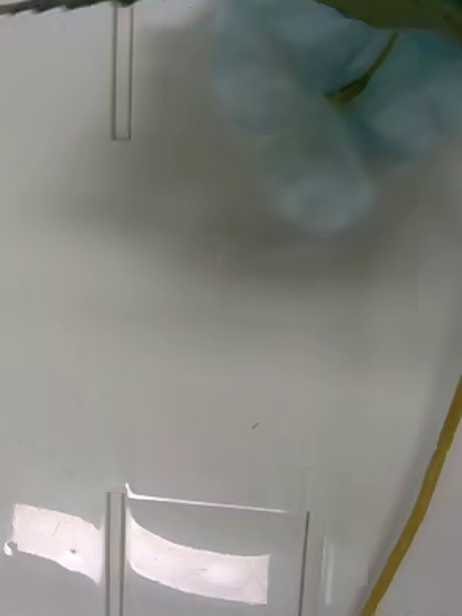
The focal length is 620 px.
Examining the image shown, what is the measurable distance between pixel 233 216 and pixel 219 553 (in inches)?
4.00

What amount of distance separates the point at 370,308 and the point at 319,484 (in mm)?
53

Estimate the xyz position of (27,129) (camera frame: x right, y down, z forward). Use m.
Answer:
(-0.058, -0.051, 0.173)

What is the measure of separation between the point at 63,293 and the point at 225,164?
0.06 metres

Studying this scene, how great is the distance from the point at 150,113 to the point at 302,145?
43 millimetres

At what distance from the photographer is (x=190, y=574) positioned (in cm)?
18.7

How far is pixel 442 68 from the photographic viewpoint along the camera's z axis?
6.19 inches

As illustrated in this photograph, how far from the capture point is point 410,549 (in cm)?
18.0

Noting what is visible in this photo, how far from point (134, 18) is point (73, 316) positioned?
0.276 feet

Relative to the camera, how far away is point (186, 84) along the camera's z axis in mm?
169

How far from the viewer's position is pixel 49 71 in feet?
0.56

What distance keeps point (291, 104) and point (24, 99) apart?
2.95 inches

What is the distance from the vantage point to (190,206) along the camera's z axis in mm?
173

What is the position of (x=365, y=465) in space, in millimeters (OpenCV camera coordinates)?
(39, 46, 179)

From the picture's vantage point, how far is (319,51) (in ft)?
0.52

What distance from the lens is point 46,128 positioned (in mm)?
173

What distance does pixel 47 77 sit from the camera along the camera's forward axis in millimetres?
171

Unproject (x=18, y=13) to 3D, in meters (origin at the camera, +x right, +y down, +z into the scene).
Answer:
(-0.059, -0.082, 0.170)
